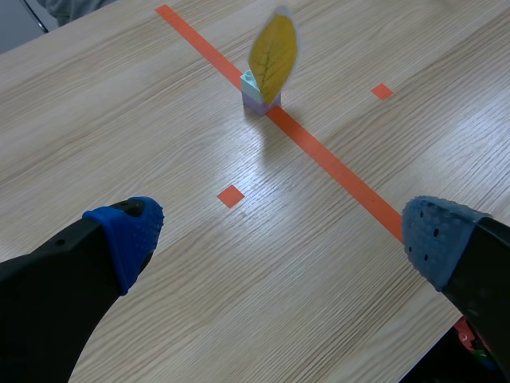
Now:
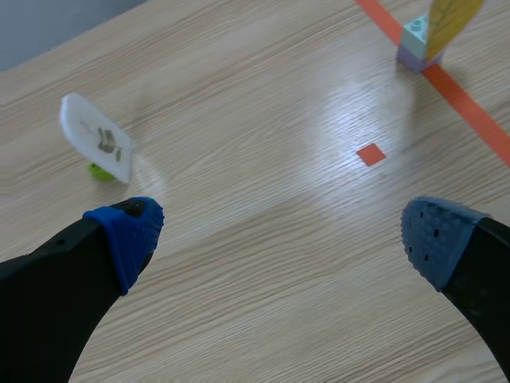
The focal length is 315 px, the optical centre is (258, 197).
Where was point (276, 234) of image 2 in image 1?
[148, 294]
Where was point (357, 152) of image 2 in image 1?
[218, 196]
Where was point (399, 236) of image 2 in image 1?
[266, 270]
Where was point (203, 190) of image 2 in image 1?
hidden
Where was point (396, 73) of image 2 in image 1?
[244, 116]
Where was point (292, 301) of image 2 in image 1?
[171, 363]
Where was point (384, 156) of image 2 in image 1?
[243, 196]
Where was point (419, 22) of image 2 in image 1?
[250, 73]
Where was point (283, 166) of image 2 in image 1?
hidden
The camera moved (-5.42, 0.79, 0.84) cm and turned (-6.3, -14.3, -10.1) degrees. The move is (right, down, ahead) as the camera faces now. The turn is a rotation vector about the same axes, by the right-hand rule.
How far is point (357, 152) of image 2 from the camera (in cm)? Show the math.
Match in image 1: (218, 196)
Lens distortion: small
Corrected for the turn = (218, 196) rotated by (6.3, 14.3, 10.1) degrees = (301, 161)
Shift in x = 301 − 357 = -56 px
Pixels from centre = 301 − 258 = 43 px
Depth = (focal length × move right − pixels from centre × move ahead) / shift = (315 × (-5.42) − 43 × 0.84) / (-56) = (-1707.3 − 36.12) / (-56) = -1743.42 / (-56) = 31.1 cm
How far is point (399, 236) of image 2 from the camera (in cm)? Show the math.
Match in image 1: (266, 270)
Lens distortion: small
Corrected for the turn = (266, 270) rotated by (6.3, 14.3, 10.1) degrees = (335, 243)
Shift in x = 335 − 399 = -64 px
Pixels from centre = 335 − 258 = 77 px
Depth = (focal length × move right − pixels from centre × move ahead) / shift = (315 × (-5.42) − 77 × 0.84) / (-64) = (-1707.3 − 64.68) / (-64) = -1771.98 / (-64) = 27.7 cm
